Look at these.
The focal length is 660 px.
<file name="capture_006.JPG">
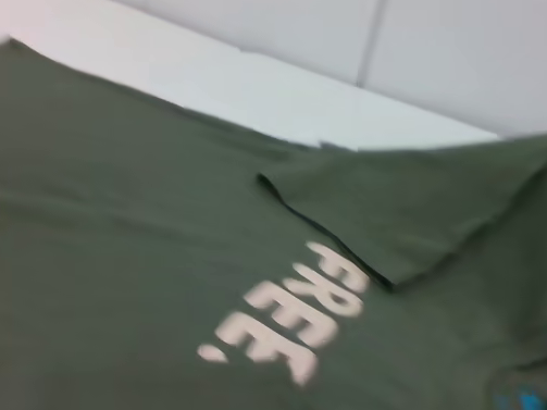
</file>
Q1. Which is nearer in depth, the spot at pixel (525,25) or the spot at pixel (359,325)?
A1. the spot at pixel (359,325)

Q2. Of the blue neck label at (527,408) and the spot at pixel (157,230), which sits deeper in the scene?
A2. the spot at pixel (157,230)

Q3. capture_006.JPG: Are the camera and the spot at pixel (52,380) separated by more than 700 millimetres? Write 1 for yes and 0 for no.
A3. 0

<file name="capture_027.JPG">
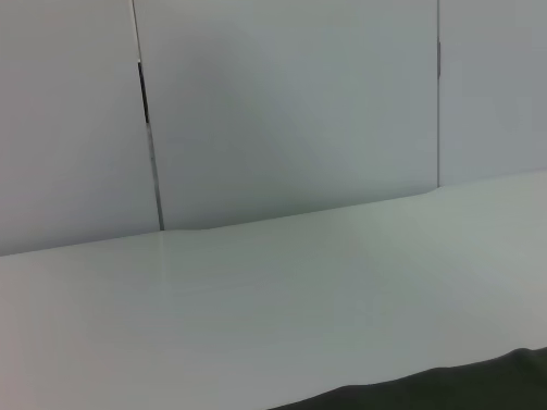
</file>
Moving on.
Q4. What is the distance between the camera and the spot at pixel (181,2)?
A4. approximately 778 millimetres

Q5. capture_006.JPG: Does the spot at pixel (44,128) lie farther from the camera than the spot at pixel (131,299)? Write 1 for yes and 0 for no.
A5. 1

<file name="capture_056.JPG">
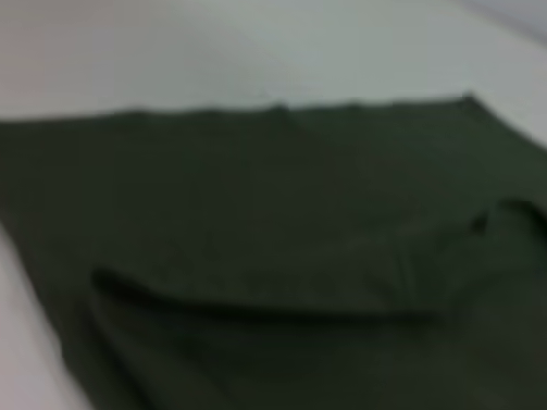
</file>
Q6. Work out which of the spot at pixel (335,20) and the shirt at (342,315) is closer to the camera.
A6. the shirt at (342,315)

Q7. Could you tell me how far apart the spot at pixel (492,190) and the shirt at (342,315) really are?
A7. approximately 235 millimetres

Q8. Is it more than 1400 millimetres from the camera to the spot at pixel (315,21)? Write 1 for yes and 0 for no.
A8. 0

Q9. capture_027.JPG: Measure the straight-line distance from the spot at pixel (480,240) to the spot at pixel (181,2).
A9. approximately 433 millimetres

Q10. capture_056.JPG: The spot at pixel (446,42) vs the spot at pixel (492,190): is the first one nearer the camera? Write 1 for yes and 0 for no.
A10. 0

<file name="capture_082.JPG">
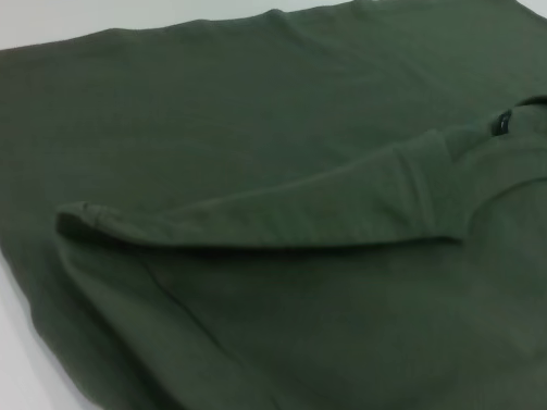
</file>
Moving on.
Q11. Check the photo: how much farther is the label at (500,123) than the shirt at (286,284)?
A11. approximately 129 millimetres

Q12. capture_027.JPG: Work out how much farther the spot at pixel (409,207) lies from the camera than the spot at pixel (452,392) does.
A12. approximately 425 millimetres

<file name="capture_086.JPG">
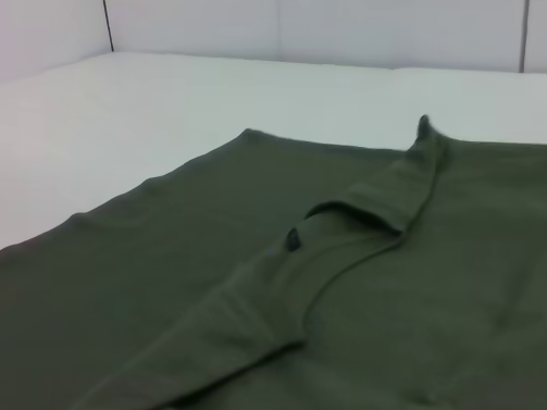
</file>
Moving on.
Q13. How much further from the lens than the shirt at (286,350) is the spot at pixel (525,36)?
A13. approximately 504 millimetres

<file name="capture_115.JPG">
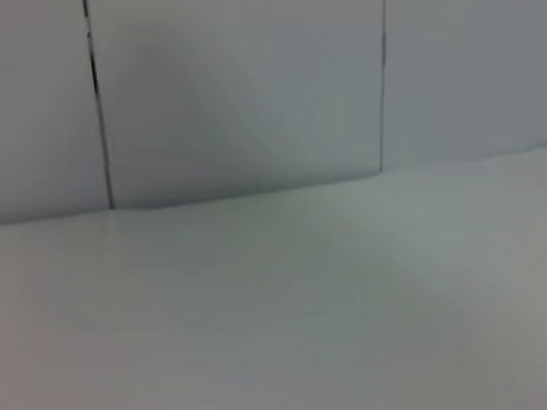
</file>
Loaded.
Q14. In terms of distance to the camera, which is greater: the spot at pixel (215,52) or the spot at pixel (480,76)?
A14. the spot at pixel (480,76)

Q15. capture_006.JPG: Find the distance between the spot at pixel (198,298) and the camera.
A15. approximately 400 millimetres

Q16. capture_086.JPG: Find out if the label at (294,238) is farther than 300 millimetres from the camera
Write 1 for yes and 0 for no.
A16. 1

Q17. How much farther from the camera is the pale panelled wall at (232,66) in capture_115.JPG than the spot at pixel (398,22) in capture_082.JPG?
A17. 285 millimetres

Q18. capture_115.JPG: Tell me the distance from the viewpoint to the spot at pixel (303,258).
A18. approximately 686 millimetres

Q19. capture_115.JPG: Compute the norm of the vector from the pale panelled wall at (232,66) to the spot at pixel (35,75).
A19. approximately 238 millimetres

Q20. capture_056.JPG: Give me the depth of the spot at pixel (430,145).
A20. approximately 592 millimetres

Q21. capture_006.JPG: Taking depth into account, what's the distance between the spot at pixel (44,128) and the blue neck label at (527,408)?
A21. approximately 441 millimetres

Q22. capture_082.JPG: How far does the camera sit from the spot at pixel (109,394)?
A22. approximately 241 millimetres

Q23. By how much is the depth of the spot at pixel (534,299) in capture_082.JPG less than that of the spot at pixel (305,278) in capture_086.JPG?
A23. 110 millimetres

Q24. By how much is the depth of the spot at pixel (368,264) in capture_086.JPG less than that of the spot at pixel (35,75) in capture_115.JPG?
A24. 329 millimetres

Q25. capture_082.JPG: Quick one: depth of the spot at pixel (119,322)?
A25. approximately 267 millimetres

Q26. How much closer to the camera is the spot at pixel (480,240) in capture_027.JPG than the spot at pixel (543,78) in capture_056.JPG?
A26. 116 millimetres

